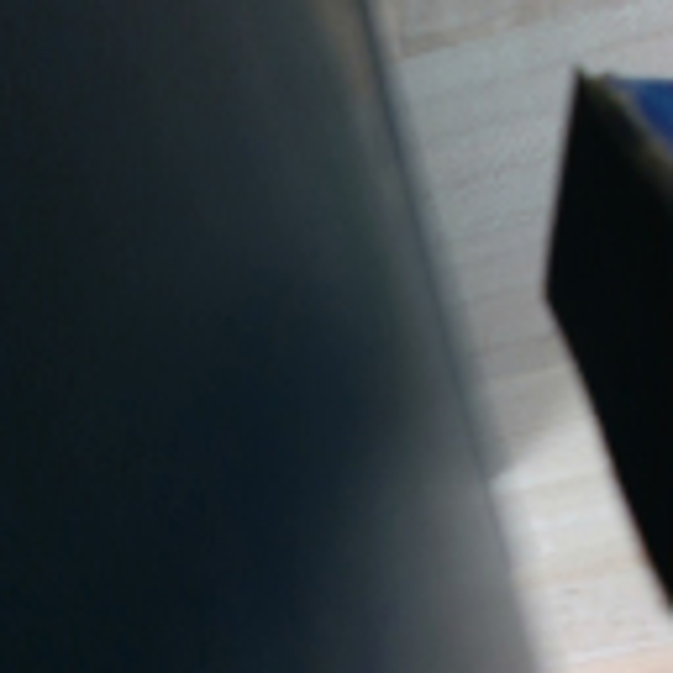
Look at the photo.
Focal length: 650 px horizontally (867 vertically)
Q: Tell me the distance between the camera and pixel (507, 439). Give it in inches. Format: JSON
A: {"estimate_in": 7.3}
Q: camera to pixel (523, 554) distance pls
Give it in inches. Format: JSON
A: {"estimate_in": 8.2}
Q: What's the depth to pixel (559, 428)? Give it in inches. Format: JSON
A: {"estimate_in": 7.2}
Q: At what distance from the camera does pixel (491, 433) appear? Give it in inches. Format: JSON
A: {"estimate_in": 7.3}
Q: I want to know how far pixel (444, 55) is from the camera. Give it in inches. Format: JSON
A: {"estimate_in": 5.4}
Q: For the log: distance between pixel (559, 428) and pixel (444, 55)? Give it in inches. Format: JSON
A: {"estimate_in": 3.5}
